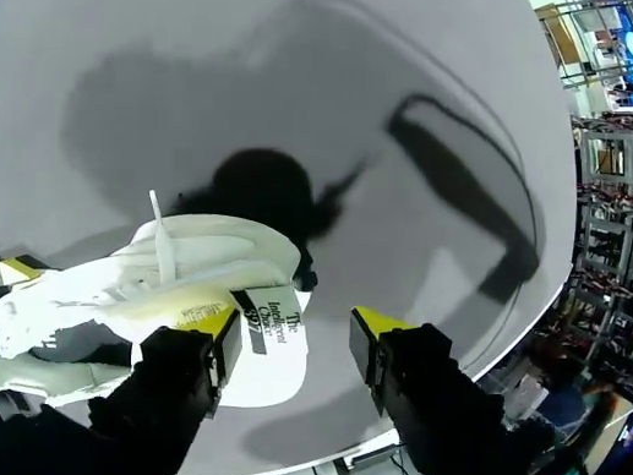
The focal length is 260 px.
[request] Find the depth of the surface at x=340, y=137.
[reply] 18 cm
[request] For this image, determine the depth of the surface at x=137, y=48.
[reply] 12 cm
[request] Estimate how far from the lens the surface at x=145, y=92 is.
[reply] 13 cm
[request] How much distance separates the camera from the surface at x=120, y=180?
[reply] 14 cm
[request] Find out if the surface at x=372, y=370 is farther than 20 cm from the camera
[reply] No
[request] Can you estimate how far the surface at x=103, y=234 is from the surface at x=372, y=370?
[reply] 20 cm
